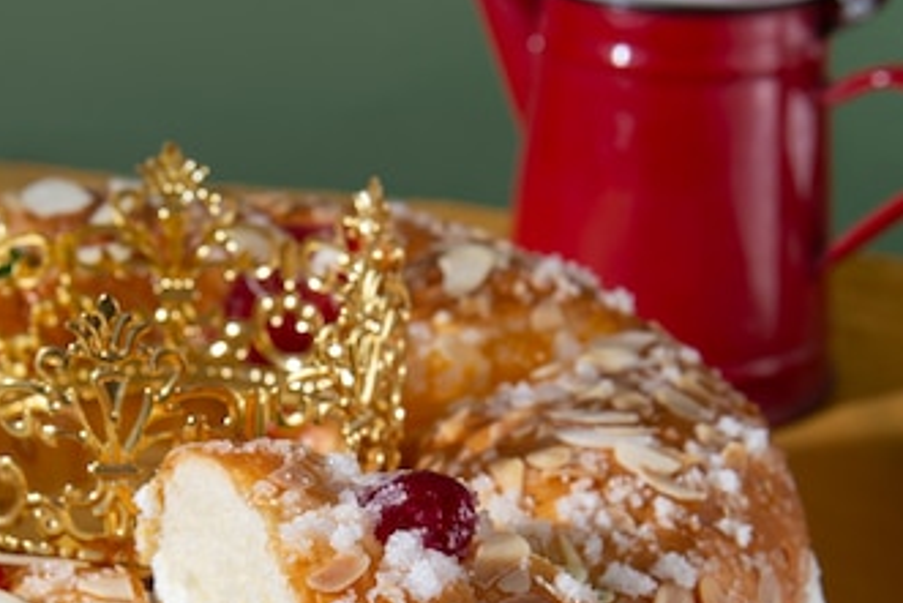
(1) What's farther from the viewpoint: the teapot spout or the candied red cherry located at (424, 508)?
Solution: The teapot spout.
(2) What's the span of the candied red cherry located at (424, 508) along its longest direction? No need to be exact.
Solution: About 2 centimetres.
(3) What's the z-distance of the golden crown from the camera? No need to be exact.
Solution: About 67 centimetres.
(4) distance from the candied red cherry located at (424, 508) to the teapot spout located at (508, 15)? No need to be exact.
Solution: About 32 centimetres.
